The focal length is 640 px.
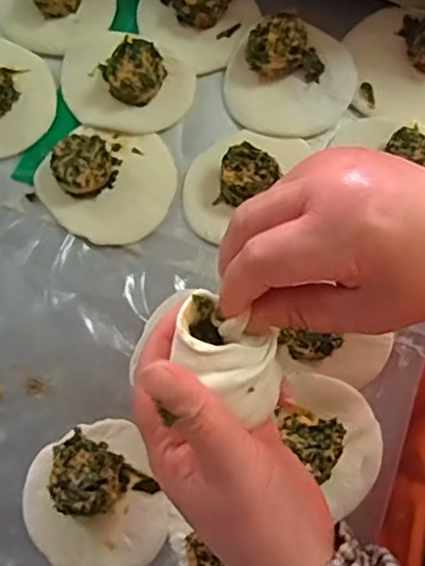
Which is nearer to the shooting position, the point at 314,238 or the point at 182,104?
the point at 314,238

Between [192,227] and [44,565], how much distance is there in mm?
240

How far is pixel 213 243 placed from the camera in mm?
442

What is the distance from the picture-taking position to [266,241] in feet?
0.792

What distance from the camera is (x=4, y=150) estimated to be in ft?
1.508

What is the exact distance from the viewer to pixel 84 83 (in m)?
0.465

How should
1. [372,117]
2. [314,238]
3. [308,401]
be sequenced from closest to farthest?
[314,238]
[308,401]
[372,117]

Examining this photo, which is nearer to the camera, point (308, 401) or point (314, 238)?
point (314, 238)

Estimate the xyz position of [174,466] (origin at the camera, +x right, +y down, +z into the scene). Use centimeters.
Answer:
(-1.6, 7.8, 27.0)

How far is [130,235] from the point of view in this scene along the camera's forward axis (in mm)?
444

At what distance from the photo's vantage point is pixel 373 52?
18.10 inches

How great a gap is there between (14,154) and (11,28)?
9.9 cm

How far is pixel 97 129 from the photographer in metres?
0.454

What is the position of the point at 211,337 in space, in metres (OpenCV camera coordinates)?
(-0.001, 0.024, 0.277)

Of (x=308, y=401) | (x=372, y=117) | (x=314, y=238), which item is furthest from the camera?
(x=372, y=117)

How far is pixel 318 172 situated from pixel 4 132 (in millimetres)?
292

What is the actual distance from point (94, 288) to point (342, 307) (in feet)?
0.735

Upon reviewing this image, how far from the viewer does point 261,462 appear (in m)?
0.260

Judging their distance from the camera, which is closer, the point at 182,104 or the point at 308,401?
the point at 308,401

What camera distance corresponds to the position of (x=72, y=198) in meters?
0.445

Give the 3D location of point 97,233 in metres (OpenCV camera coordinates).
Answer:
(-0.080, -0.034, 0.445)

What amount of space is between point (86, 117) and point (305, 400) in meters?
0.250

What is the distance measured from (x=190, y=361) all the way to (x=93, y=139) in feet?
0.730
